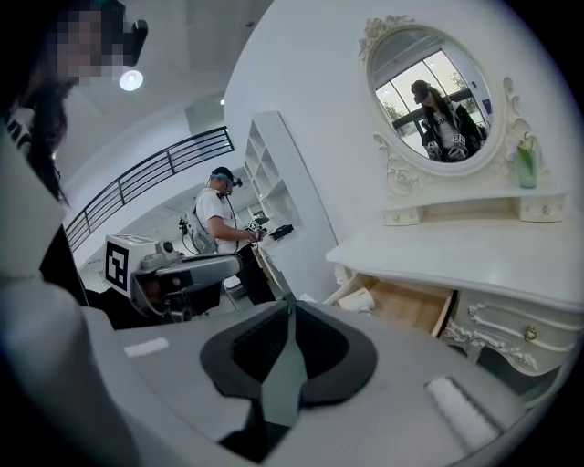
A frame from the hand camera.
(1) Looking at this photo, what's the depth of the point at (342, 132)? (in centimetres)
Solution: About 63.9cm.
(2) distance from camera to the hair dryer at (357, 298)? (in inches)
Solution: 14.6in from the camera.
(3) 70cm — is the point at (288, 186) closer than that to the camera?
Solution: no
